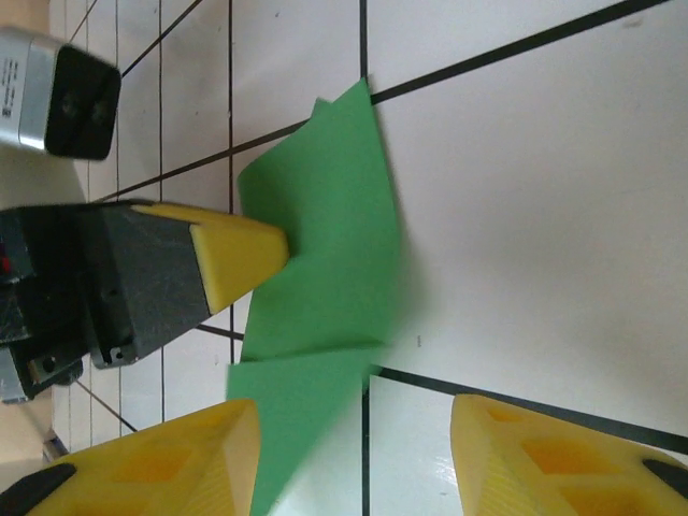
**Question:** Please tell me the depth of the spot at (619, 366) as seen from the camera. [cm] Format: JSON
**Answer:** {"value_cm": 10.1}

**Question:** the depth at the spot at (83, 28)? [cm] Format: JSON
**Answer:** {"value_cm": 45.7}

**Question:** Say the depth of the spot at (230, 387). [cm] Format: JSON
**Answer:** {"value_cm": 23.3}

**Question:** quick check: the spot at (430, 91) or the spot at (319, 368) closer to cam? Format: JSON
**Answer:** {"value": "spot at (430, 91)"}

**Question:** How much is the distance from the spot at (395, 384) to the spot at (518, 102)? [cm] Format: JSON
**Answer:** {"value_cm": 9.9}

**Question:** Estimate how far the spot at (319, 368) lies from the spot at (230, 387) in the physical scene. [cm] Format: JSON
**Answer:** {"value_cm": 7.9}

